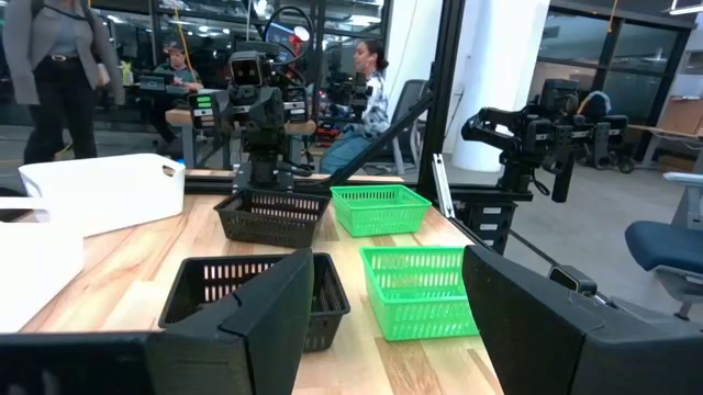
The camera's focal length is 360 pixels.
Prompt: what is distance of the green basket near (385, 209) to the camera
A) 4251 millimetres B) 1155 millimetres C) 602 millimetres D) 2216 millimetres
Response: C

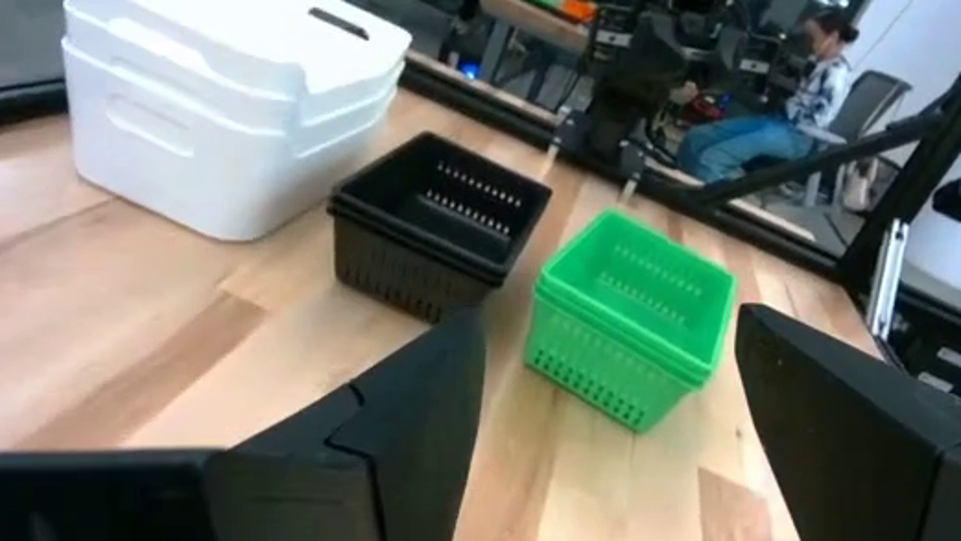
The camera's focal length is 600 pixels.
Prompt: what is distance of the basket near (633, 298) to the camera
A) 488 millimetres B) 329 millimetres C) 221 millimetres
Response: A

